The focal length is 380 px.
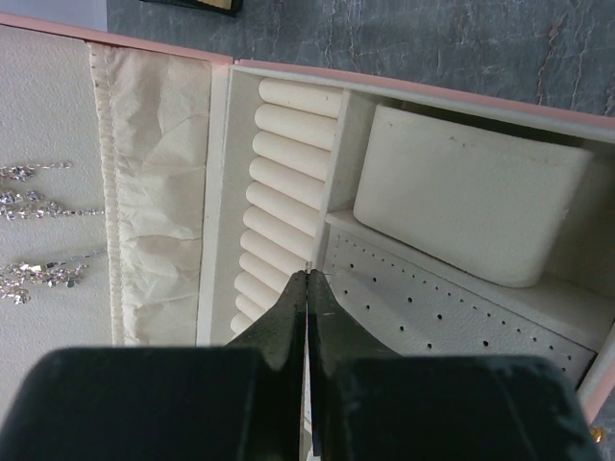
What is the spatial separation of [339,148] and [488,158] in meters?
0.055

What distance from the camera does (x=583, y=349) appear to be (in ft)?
0.321

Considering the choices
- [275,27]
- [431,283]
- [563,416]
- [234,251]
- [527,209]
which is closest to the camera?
[563,416]

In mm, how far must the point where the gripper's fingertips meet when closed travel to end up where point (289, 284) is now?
20

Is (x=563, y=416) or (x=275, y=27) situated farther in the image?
(x=275, y=27)

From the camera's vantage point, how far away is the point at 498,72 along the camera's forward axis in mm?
171

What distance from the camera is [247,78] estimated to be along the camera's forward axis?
175mm

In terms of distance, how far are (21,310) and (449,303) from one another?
19.5 cm

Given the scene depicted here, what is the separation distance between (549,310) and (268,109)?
143 millimetres

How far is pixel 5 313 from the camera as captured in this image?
6.98 inches

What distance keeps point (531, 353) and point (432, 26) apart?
0.160 m

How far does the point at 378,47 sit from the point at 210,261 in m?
0.154

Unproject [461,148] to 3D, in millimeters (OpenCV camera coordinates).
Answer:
(44, -25, 112)

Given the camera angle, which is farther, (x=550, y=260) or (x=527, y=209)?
(x=550, y=260)

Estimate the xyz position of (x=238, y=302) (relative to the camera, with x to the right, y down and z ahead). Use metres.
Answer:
(-0.044, 0.042, 0.225)

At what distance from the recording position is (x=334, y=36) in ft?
0.752

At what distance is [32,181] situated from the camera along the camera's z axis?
16.4cm

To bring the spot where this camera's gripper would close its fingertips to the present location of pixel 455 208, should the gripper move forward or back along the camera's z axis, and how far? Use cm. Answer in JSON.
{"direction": "back", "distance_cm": 3.2}

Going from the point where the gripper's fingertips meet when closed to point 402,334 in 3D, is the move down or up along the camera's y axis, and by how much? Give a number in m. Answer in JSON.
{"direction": "down", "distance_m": 0.020}

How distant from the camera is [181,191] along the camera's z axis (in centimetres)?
19.7

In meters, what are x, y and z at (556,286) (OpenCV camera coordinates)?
(0.077, 0.017, 0.117)

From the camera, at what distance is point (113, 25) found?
0.440m

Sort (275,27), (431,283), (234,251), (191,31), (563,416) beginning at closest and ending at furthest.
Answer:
(563,416)
(431,283)
(234,251)
(275,27)
(191,31)

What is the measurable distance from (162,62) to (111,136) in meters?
0.042

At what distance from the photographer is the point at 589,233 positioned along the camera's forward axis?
0.397 ft

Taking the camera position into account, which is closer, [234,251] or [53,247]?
[53,247]

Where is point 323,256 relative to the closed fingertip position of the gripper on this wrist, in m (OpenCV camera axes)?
(0.006, -0.008, 0.014)
